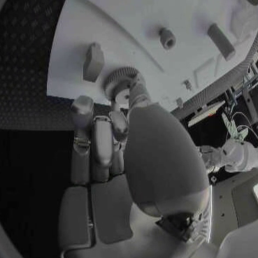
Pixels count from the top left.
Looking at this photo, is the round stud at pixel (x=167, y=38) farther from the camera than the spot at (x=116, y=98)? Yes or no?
no
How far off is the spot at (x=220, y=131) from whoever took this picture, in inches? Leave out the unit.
69.4
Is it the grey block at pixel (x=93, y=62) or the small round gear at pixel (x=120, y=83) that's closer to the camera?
grey block
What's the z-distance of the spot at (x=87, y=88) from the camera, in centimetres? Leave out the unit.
12.2
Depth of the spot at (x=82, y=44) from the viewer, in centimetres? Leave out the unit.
6.9
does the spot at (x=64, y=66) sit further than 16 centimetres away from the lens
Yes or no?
no
